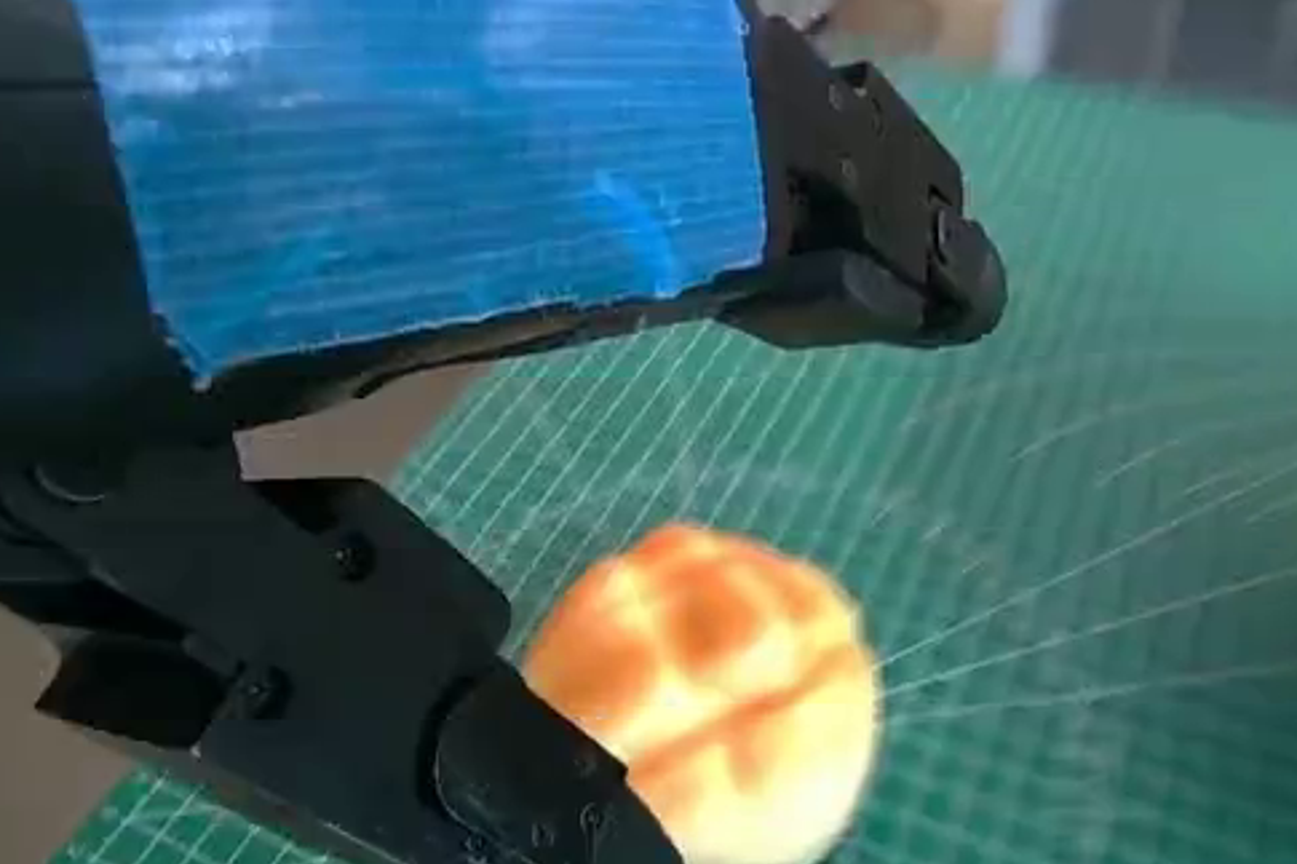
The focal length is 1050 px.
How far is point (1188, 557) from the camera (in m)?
0.280
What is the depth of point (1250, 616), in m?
0.266
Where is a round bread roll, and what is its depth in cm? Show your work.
Location: (704, 651)
Edge pixels: (620, 558), (843, 828)
Span in the image = sqrt((843 - 620)**2 + (828 - 558)**2) = 350 px
Physical span ~ 7.0 cm
Distance = focal length * physical span / span in the image = 1050 * 7.0 / 350 = 21.0 cm
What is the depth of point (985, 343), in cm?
34.4
